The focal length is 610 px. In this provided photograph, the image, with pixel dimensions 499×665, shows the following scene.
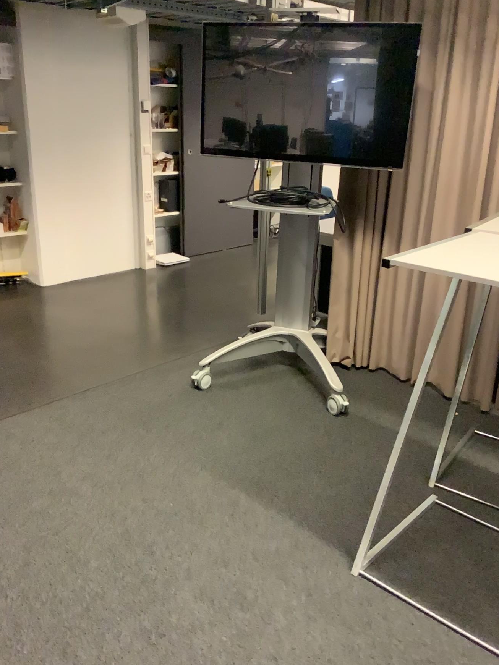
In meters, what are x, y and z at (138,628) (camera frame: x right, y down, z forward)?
(-0.33, 0.89, 1.84)

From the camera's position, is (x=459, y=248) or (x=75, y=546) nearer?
(x=459, y=248)

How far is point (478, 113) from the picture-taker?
2871 millimetres

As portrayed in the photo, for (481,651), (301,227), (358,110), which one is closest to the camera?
(481,651)

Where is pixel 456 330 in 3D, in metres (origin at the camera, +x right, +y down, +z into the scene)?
(0.98, -0.01, 2.91)

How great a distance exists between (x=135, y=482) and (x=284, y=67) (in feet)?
6.90

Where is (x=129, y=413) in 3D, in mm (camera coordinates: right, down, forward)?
(-607, 413, 3090)

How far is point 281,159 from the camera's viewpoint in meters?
3.15

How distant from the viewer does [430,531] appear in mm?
2303

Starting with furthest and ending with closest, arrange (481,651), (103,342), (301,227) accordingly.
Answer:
(103,342)
(301,227)
(481,651)

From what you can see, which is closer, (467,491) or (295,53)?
(467,491)

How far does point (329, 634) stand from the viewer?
6.07ft

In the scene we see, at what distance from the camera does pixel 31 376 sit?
11.4 ft

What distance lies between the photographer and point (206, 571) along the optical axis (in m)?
2.07

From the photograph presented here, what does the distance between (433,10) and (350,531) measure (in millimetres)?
2435

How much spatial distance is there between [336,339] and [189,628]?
2171 millimetres

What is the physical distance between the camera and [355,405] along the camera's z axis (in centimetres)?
329

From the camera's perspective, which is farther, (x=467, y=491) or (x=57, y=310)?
(x=57, y=310)

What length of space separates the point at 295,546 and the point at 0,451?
1.40 meters

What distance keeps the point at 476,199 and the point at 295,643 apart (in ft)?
7.14

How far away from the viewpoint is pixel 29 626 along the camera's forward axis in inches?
72.6

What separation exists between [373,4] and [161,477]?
2595 millimetres

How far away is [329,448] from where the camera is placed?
2.86m
